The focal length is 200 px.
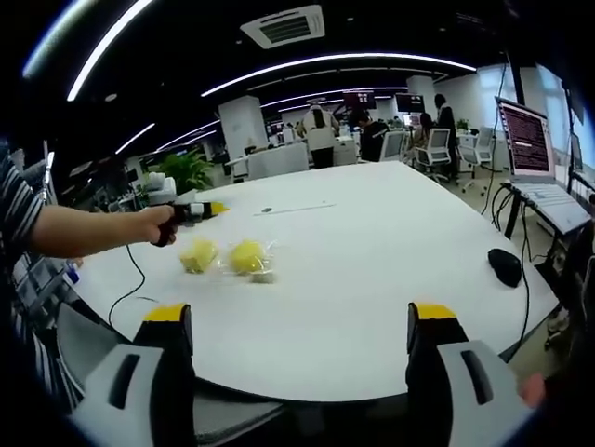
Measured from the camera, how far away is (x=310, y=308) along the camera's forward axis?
288mm

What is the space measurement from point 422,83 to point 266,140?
4.724 metres

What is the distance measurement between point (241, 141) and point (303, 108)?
1.941m

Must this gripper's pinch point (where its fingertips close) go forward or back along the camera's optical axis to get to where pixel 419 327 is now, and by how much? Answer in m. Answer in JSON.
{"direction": "back", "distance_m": 0.057}

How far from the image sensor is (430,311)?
0.262 feet

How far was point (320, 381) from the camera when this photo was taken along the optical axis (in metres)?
0.176

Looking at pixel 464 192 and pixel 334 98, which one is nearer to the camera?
pixel 464 192

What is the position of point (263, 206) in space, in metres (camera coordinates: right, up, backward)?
(-0.140, 0.056, -0.756)

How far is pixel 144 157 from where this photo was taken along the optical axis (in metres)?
3.928

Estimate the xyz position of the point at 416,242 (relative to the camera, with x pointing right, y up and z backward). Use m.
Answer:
(0.251, -0.047, -0.367)

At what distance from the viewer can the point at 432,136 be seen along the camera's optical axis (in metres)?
1.958

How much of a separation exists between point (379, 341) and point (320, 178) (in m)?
0.835

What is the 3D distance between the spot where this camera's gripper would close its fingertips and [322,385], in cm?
14.7

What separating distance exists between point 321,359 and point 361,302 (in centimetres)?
11.3

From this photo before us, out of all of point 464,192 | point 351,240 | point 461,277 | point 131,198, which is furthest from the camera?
point 131,198

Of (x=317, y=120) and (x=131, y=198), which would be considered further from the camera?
(x=131, y=198)

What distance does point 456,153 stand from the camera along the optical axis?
2172mm

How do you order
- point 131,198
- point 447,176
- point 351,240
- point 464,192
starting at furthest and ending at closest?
1. point 131,198
2. point 447,176
3. point 464,192
4. point 351,240

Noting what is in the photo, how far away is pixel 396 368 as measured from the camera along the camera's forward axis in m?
0.164

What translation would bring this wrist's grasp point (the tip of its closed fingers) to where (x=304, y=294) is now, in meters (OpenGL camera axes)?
(-0.003, -0.071, -0.191)

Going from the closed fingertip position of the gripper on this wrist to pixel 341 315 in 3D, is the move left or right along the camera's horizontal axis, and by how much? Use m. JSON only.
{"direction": "right", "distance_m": 0.052}

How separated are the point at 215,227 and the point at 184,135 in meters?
5.550

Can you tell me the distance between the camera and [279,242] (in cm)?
49.0

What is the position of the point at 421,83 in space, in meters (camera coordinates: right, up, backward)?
(3.280, 3.681, -3.518)

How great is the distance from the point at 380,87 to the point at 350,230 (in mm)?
5807

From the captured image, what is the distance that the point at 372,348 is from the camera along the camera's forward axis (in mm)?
201

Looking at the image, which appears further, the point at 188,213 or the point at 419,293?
the point at 188,213
